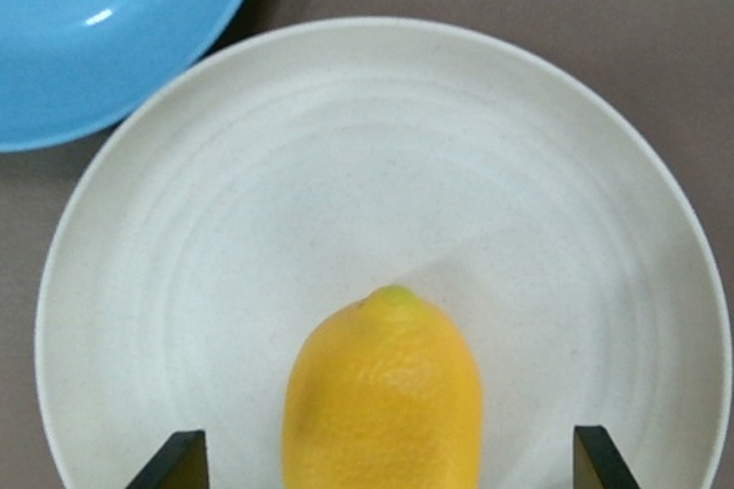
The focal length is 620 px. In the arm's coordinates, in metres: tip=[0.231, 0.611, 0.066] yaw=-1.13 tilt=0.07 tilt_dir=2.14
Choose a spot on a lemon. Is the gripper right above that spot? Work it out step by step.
Lemon: at (383, 395)
Where the gripper would land: (396, 415)
Gap right in the image ≈ -0.004 m
Gap up in the image ≈ 0.006 m
Image right, in the arm's axes = (cos(yaw), sin(yaw)) = (cos(-1.13), sin(-1.13)) = (0.427, -0.904)
Image up, in the arm's axes = (-sin(yaw), cos(yaw)) = (0.904, 0.427)
Move = gap right · image right + gap up · image up = -0.004 · (0.427, -0.904) + 0.006 · (0.904, 0.427) = (0.004, 0.006) m
New position = tip + move = (0.231, 0.611) + (0.004, 0.006) = (0.235, 0.617) m
Length of the move = √(0.004² + 0.006²) = 0.007 m
Lined up (within 0.02 m)? 0.007 < 0.02, so yes
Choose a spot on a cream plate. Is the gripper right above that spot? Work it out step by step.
Cream plate: at (334, 161)
Where the gripper would land: (396, 415)
Gap right in the image ≈ -0.024 m
Gap up in the image ≈ 0.071 m
Image right, in the arm's axes = (cos(yaw), sin(yaw)) = (cos(-1.13), sin(-1.13)) = (0.427, -0.904)
Image up, in the arm's axes = (-sin(yaw), cos(yaw)) = (0.904, 0.427)
Move = gap right · image right + gap up · image up = -0.024 · (0.427, -0.904) + 0.071 · (0.904, 0.427) = (0.054, 0.052) m
New position = tip + move = (0.231, 0.611) + (0.054, 0.052) = (0.285, 0.663) m
Length of the move = √(0.054² + 0.052²) = 0.075 m
Lined up (within 0.02 m)? 0.075 ≥ 0.02, so no
